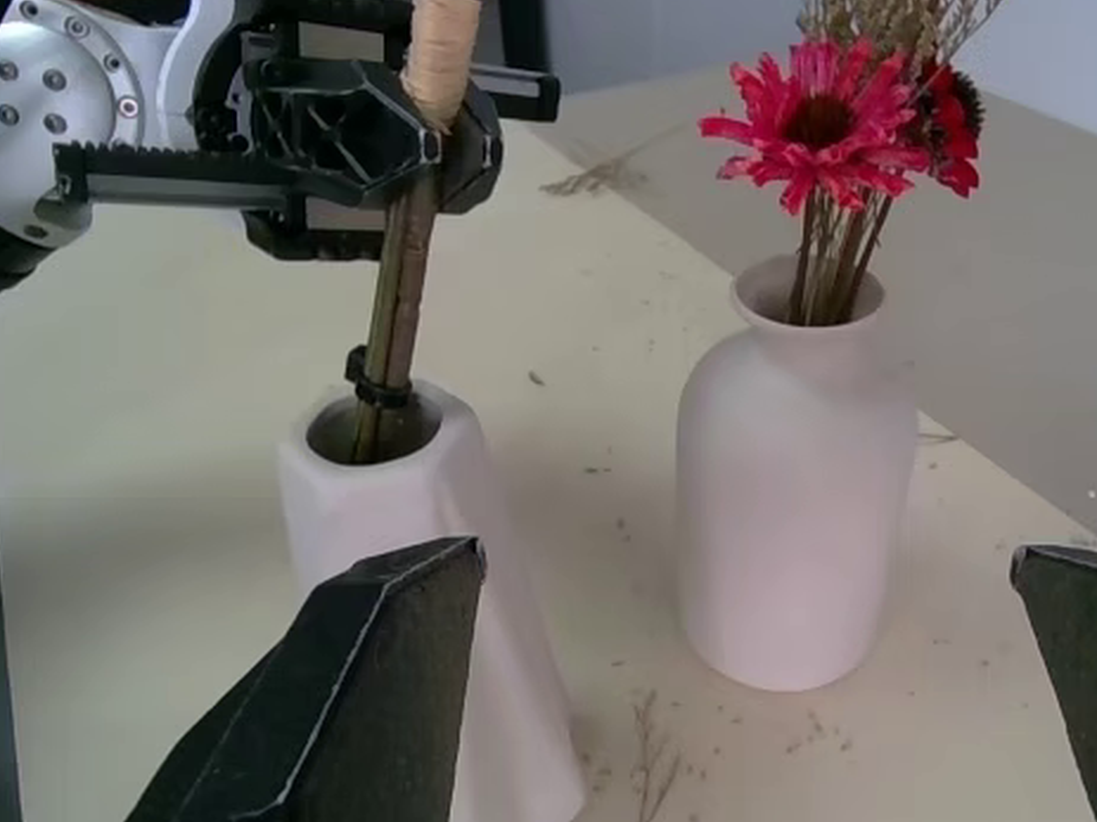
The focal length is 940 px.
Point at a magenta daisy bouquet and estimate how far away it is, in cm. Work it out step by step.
Position in the image: (868, 112)
Endpoints: (740, 88), (980, 131)
Size in the image = √((980 − 740)² + (131 − 88)²) = 244 px
True size ≈ 6.4 cm
Depth = focal length × true size ÷ size in the image = 940 × 6.4 ÷ 244 = 24.7 cm
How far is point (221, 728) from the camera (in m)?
0.06
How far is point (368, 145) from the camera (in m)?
0.17
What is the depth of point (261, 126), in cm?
19.8
